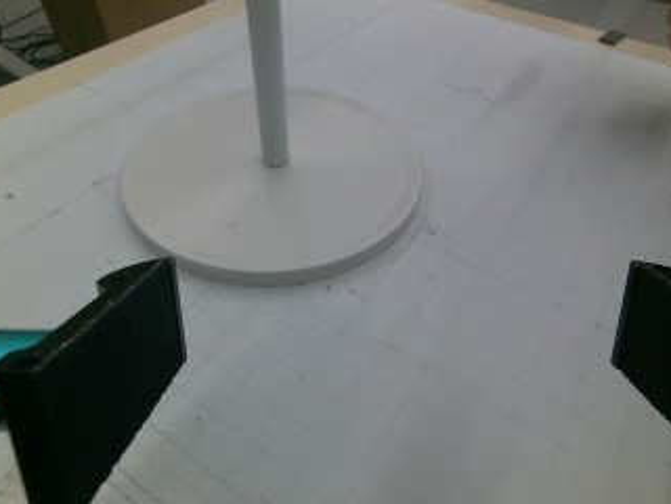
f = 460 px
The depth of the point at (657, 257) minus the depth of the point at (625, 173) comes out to -5.9cm.
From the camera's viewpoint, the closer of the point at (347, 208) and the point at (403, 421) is the point at (403, 421).
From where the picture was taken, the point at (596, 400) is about 22.2cm away.
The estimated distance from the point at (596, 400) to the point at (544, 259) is 9.4cm.
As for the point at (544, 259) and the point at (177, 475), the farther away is the point at (544, 259).
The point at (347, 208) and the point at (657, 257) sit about 20.6cm from each other.
